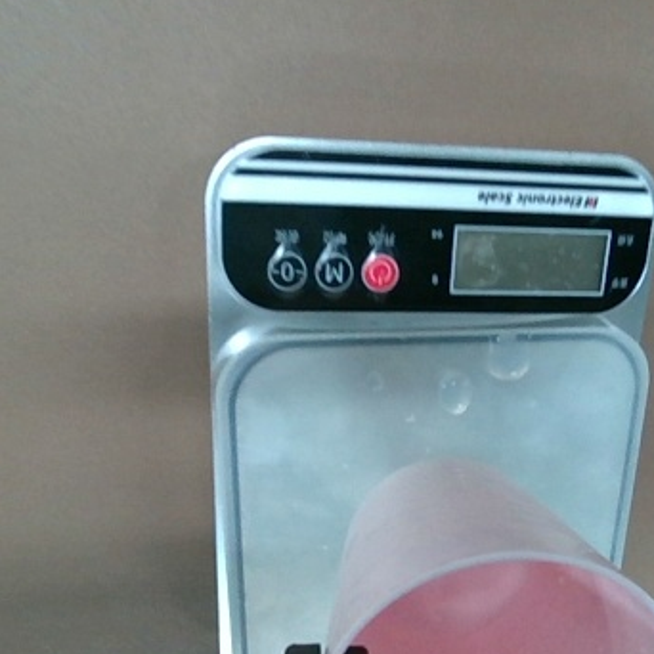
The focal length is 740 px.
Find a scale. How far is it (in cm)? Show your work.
Pixel: (423, 303)
Endpoints: (213, 426), (639, 426)
Size in the image = 639 - 213 = 426 px
Physical size ≈ 14.5 cm
Distance = focal length * physical size / size in the image = 740 * 14.5 / 426 = 25.2 cm
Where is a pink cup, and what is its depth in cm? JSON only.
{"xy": [507, 637], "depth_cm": 20.7}
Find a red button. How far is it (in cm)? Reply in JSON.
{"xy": [379, 270], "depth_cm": 23.5}
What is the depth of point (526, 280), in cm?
24.8
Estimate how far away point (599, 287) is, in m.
0.256
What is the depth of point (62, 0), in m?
0.210
